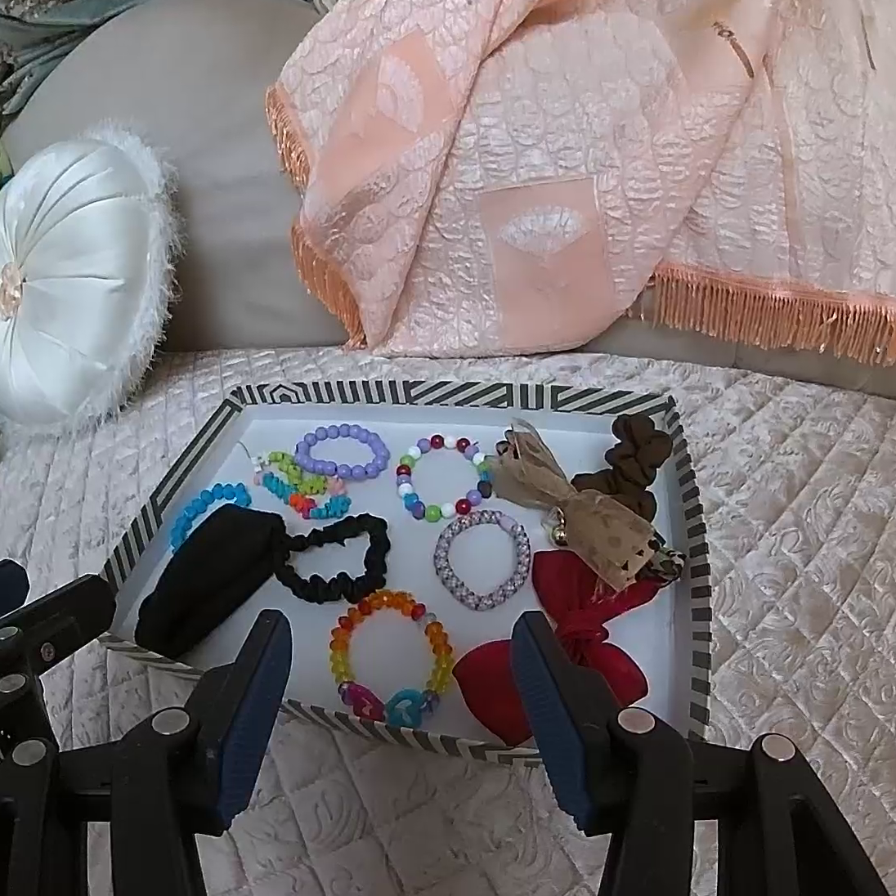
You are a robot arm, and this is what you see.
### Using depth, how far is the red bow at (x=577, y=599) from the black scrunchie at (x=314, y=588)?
0.138 meters.

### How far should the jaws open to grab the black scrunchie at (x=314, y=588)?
0.065 meters.

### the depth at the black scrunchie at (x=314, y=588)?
0.271 meters.

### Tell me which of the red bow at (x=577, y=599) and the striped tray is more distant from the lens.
The striped tray.

